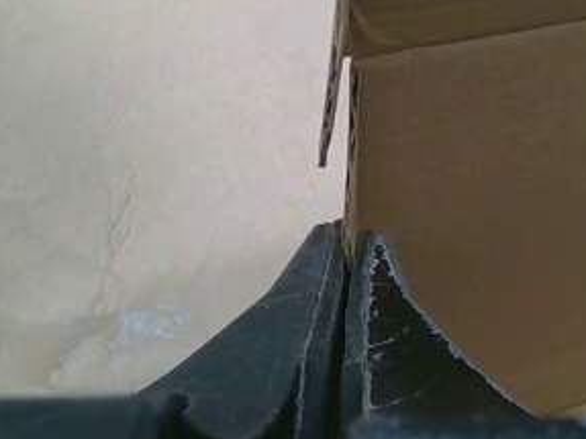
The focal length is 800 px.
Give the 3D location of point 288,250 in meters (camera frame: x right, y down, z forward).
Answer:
(-0.001, 0.010, 0.293)

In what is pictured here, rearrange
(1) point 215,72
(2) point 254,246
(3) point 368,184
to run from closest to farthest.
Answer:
(3) point 368,184
(2) point 254,246
(1) point 215,72

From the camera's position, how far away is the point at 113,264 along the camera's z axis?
0.290 meters

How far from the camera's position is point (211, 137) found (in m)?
0.321

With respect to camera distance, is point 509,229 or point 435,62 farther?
point 509,229

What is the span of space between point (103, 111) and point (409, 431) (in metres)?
0.309

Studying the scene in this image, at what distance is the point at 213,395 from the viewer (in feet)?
0.263

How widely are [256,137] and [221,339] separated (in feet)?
0.749

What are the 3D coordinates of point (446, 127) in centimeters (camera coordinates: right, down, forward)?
(2.7, -1.6, 14.0)

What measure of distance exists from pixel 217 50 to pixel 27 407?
32.2cm

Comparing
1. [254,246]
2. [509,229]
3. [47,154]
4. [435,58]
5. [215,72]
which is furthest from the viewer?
[215,72]

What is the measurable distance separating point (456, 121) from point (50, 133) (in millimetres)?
219

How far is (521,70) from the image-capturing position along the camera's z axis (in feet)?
0.438

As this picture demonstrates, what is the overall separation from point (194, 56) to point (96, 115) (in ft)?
0.162

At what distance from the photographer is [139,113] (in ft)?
1.075

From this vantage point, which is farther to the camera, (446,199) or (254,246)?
(254,246)

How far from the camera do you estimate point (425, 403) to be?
76 mm

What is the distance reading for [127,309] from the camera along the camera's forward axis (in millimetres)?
281

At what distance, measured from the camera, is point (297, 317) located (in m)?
0.103

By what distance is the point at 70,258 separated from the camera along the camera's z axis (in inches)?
11.45

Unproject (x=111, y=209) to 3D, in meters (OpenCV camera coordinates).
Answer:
(-0.065, -0.005, 0.302)

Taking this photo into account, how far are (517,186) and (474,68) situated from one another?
38mm

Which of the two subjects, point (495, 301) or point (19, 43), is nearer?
point (495, 301)
